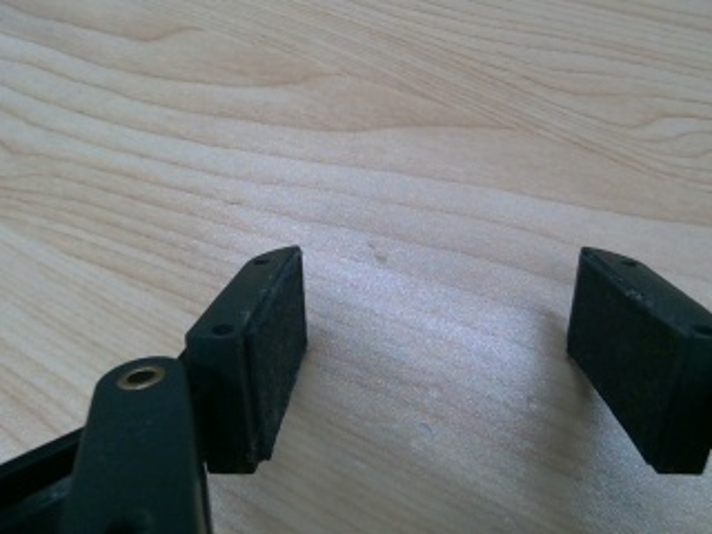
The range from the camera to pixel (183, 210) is 131 mm.
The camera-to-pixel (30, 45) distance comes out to 167 mm.
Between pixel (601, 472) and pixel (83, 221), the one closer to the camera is pixel (601, 472).
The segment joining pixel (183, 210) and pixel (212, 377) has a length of 75 mm.
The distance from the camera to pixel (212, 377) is 67 mm.
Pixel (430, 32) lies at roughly 157 mm from the camera.
